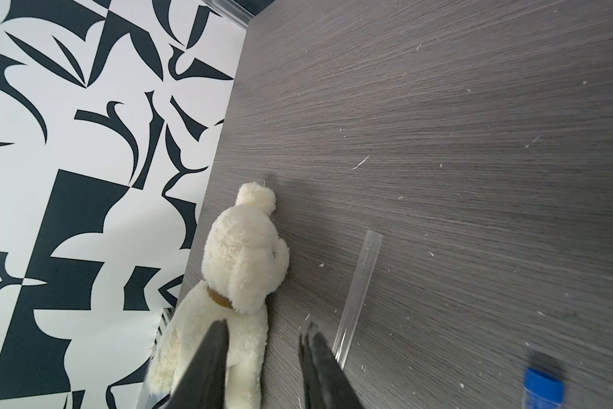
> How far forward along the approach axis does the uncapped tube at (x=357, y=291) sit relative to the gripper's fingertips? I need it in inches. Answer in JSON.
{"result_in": 5.2}
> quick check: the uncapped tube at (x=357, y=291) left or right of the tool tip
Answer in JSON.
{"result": "right"}
